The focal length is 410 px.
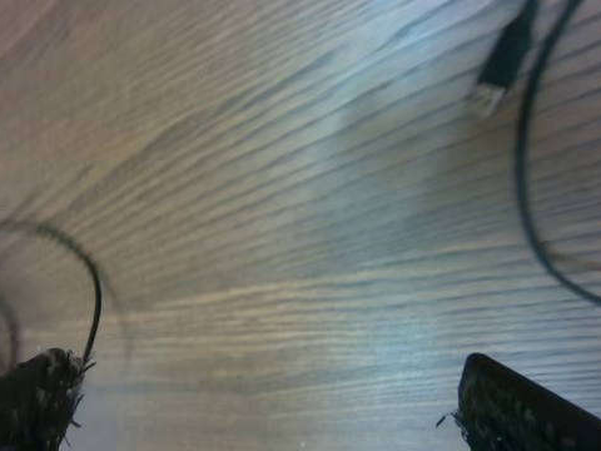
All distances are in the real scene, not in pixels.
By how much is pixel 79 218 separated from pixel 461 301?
282 mm

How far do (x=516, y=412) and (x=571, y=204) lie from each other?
0.531 feet

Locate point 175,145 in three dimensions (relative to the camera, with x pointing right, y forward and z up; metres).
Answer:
(-0.082, 0.261, 0.052)

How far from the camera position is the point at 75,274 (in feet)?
1.109

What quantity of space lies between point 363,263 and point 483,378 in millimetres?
161

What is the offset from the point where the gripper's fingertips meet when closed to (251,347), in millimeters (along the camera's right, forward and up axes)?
(-31, 208, -57)

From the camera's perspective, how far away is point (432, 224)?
0.228 m

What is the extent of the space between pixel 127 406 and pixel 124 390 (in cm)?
2.1

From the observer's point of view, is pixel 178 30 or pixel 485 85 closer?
pixel 485 85

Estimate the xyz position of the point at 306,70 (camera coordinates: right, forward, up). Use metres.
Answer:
(0.003, 0.219, 0.084)

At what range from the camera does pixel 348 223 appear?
24.3 cm

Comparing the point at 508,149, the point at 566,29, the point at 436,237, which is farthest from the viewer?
the point at 436,237

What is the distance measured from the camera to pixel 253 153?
0.807 feet

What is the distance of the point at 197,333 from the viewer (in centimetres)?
31.6

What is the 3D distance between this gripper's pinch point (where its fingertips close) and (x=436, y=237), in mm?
160

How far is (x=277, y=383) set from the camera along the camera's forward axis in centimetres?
30.8

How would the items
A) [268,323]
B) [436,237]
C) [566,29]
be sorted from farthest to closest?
1. [268,323]
2. [436,237]
3. [566,29]

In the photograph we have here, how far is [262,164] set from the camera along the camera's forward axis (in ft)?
0.810

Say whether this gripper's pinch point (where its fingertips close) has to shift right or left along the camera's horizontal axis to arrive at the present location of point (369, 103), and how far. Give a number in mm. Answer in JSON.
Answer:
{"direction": "right", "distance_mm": 43}

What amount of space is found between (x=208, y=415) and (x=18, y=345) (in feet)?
0.754

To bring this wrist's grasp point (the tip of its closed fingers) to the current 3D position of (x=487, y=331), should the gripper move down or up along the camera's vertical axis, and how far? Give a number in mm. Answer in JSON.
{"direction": "down", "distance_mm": 26}

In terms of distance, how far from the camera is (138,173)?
0.278 meters

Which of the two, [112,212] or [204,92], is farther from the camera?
[112,212]

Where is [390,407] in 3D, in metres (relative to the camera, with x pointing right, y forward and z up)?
(0.061, 0.282, -0.125)

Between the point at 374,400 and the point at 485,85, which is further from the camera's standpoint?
the point at 374,400

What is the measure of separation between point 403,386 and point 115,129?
0.853 feet

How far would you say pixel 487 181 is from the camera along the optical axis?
21.1cm
